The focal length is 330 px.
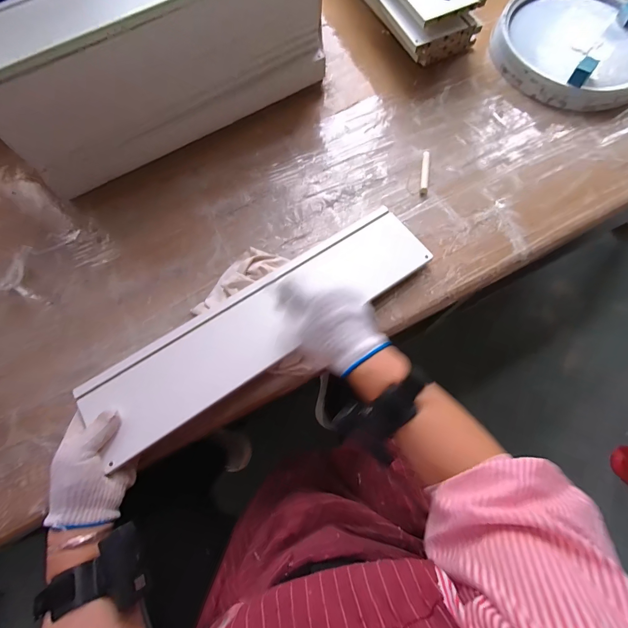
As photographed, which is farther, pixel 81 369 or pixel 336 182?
pixel 336 182

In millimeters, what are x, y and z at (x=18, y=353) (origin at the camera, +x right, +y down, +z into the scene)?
(-442, 59, 489)

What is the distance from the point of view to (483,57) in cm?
66.5

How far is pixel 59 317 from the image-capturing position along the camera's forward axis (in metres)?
0.509

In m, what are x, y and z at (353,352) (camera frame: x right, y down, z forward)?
(0.042, 0.041, 0.347)

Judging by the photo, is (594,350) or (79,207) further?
(594,350)

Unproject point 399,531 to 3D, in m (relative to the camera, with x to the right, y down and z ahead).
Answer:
(0.114, 0.289, 0.433)

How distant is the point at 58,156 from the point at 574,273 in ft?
5.423

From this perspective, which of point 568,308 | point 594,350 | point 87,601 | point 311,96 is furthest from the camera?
point 568,308

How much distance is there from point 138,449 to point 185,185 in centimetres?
42.6

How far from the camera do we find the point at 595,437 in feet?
3.968

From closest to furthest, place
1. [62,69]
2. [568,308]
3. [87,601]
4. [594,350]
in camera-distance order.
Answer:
[87,601], [62,69], [594,350], [568,308]

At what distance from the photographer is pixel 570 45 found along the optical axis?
0.685 metres

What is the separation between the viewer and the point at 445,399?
1.057ft

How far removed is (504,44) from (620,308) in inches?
50.42

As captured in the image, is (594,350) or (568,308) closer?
(594,350)

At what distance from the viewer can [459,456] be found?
0.305m

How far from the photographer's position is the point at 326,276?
474 millimetres

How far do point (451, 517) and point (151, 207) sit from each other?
0.605 metres

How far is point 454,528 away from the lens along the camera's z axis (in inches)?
10.84

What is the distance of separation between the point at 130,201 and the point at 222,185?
161 millimetres

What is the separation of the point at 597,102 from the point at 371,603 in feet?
2.758

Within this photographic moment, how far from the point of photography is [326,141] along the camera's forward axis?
23.32 inches
